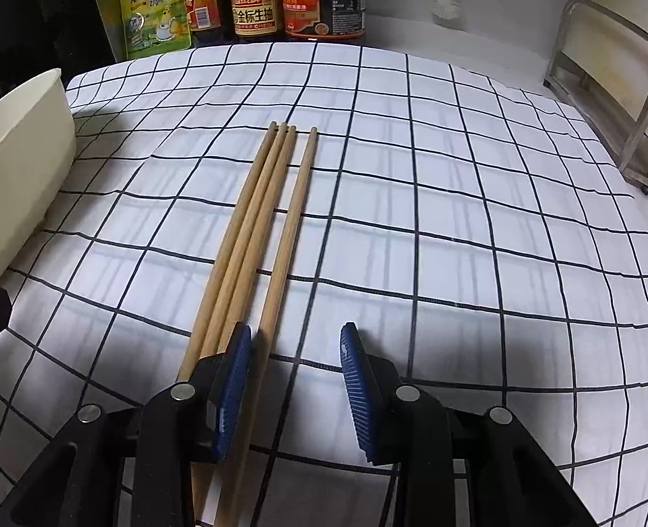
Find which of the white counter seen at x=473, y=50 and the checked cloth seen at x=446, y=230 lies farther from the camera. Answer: The white counter
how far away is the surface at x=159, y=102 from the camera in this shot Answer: 25.2 centimetres
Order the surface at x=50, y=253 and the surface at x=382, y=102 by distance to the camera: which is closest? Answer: The surface at x=50, y=253
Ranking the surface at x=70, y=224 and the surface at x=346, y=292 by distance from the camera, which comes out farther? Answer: The surface at x=70, y=224
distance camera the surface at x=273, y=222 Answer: 16.4 centimetres
